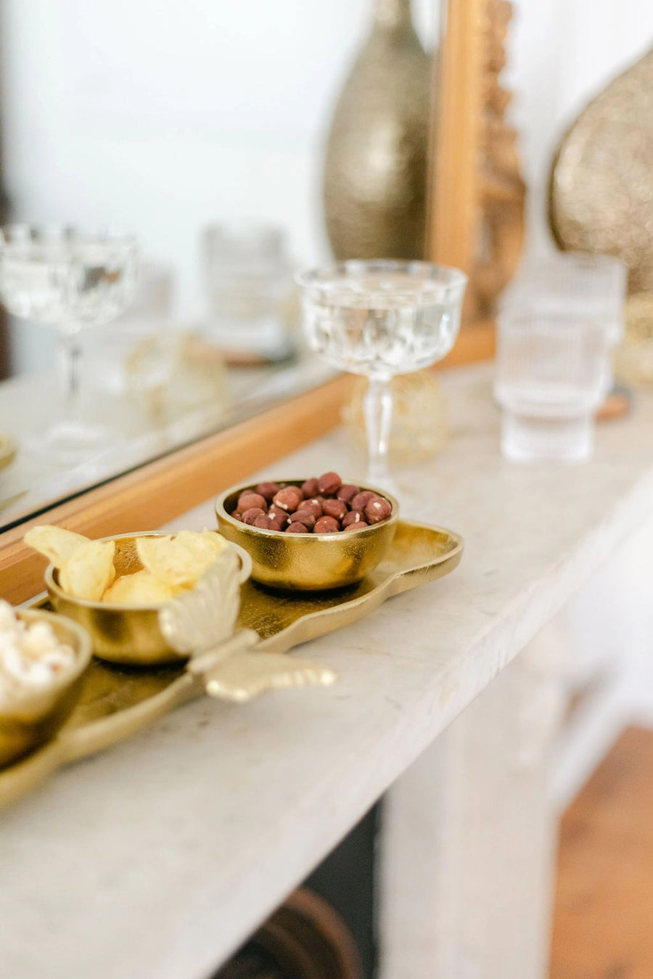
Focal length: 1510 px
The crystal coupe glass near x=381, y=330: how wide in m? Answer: Approximately 0.090 meters
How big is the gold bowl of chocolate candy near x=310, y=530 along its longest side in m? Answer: Approximately 0.085 meters
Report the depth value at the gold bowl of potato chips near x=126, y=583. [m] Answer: Approximately 0.676 meters
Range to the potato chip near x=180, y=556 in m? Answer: Approximately 0.676 meters
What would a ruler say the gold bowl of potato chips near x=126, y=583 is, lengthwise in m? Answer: Approximately 0.088 meters
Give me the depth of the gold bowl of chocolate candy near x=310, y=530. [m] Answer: Approximately 0.738 meters
